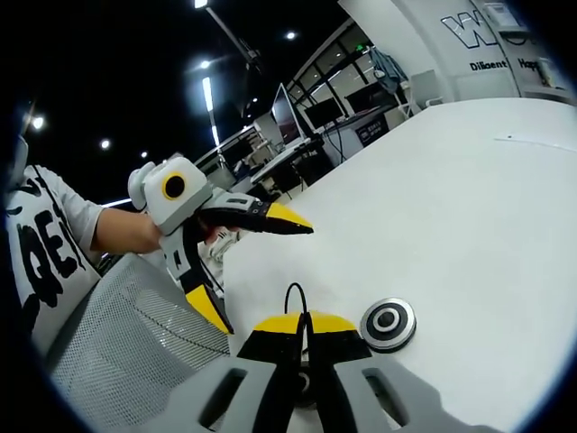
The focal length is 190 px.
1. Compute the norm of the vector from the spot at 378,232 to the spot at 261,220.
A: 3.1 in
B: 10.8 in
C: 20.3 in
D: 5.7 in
D: 5.7 in
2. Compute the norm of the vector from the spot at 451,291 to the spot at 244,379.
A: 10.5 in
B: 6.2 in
B: 6.2 in
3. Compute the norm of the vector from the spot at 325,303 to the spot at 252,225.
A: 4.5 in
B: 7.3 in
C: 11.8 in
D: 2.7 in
A: 4.5 in
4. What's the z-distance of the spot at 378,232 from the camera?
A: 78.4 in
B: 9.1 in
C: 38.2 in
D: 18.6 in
B: 9.1 in
